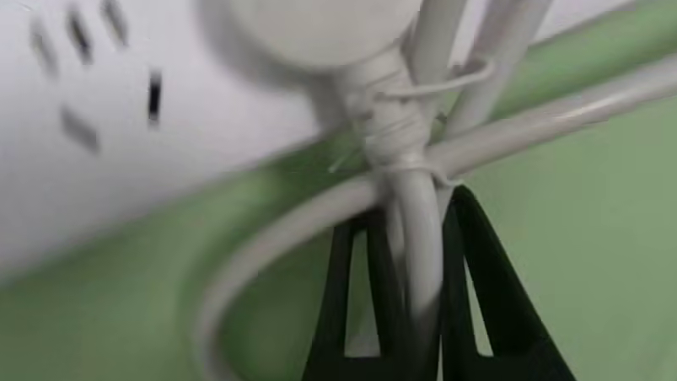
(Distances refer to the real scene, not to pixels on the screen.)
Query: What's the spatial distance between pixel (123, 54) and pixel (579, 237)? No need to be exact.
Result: 10 cm
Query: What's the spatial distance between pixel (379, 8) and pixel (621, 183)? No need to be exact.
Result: 8 cm
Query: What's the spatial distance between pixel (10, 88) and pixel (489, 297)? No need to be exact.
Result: 8 cm
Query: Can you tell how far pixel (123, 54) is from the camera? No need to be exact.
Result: 9 cm
